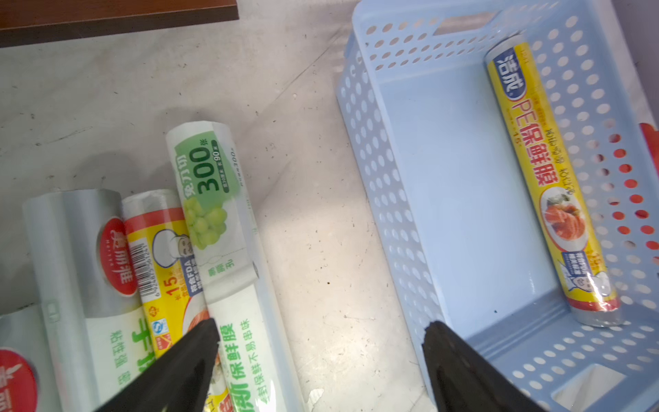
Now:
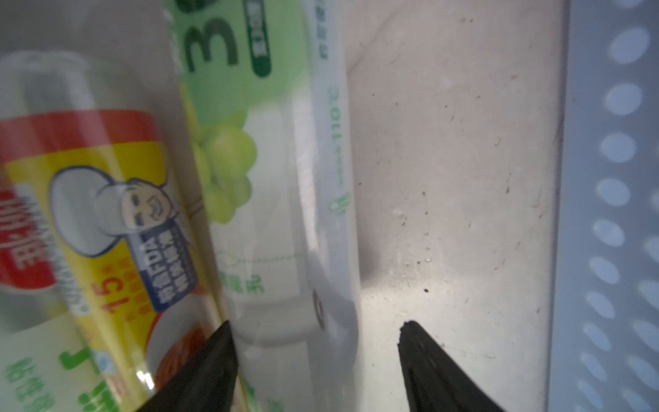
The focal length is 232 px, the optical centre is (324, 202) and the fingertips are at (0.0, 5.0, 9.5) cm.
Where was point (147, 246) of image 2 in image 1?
[187, 263]
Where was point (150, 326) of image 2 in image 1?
[186, 303]
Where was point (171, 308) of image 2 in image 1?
[195, 296]
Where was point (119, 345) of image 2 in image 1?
[171, 314]
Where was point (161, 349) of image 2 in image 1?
[191, 316]
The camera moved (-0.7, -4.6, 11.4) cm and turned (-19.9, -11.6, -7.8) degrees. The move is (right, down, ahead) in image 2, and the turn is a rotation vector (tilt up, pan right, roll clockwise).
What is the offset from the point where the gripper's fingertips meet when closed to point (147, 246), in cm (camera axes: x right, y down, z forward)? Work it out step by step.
In image 1: (187, 263)
Lens distortion: small
Without the rotation = (187, 263) rotated by (19.9, 11.6, 7.8) degrees = (245, 165)
Disparity in x = 245 − 147 = 98 px
Pixels from centre = 245 − 324 = -79 px
Depth = (focal length × move right − pixels from centre × move ahead) ÷ disparity = (232 × (-0.7) − (-79) × 11.4) ÷ 98 = (-162.4 − (-900.6)) ÷ 98 = 738.2 ÷ 98 = 7.5 cm
Right of the camera = (x − centre x) × depth ÷ focal length = (147 − 324) × 7.5 ÷ 232 = -5.7 cm
Down from the camera = (y − centre y) × depth ÷ focal length = (246 − 202) × 7.5 ÷ 232 = 1.4 cm
Offset = (right, down, depth) − fingertips = (-5.7, 1.4, 7.5) − (0.0, 5.0, 9.5) = (-5.7, -3.6, -2.0) cm
Would closing now pinch that exact spot? no
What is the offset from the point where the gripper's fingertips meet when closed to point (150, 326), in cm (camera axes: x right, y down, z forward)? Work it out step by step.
In image 1: (186, 303)
Lens distortion: small
Without the rotation = (186, 303) rotated by (19.9, 11.6, 7.8) degrees = (245, 199)
Disparity in y = 199 − 326 = -127 px
Pixels from centre = 199 − 202 = -3 px
Depth = (focal length × move down − pixels from centre × move ahead) ÷ disparity = (232 × (-4.6) − (-3) × 11.4) ÷ (-127) = (-1067.2 − (-34.2)) ÷ (-127) = -1033 ÷ (-127) = 8.1 cm
Right of the camera ≈ -6.1 cm
Down from the camera ≈ 4.1 cm
Offset = (right, down, depth) − fingertips = (-6.1, 4.1, 8.1) − (0.0, 5.0, 9.5) = (-6.1, -0.9, -1.4) cm
Would closing now pinch that exact spot? no
